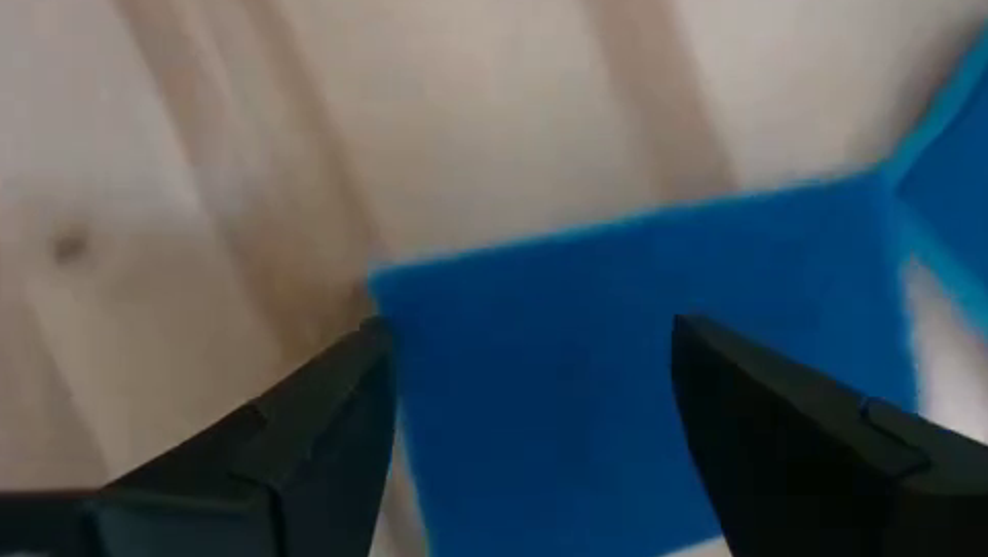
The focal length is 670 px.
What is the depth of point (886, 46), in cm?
15.7
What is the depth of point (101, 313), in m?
0.12
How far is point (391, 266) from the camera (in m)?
0.13
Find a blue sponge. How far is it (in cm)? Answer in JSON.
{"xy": [598, 473], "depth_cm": 12.9}
